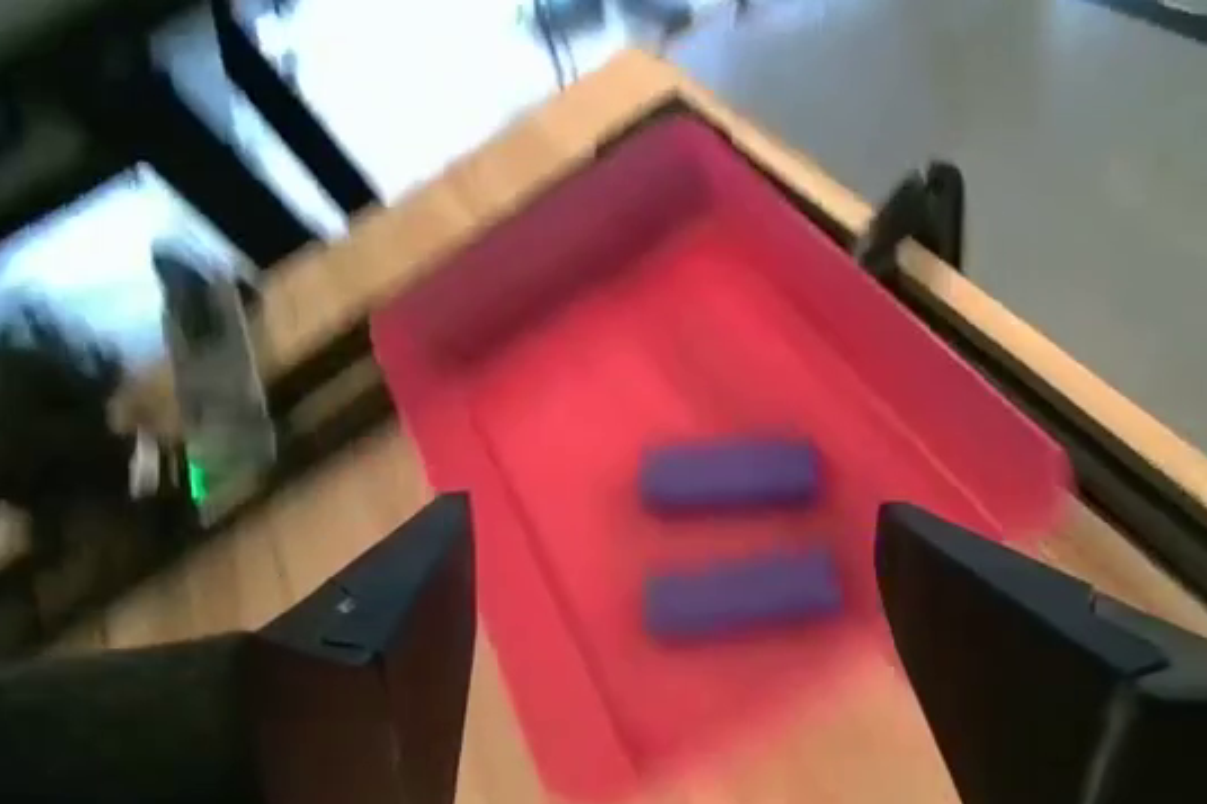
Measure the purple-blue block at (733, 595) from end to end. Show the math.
True span ≈ 7.4 cm
Endpoints: (647, 611), (835, 578)
Apparent span = √((835 - 647)² + (611 - 578)²) = 191 px
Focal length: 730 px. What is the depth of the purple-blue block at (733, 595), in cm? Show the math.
Distance from the camera = focal length · true span / apparent span = 730 · 7.4 / 191 = 28.3 cm
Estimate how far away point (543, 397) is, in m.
0.38
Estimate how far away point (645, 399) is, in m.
0.36
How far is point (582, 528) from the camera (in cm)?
33.2
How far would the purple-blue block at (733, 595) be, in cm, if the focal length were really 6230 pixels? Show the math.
Distance from the camera = focal length · true span / apparent span = 6230 · 7.4 / 191 = 241.4 cm
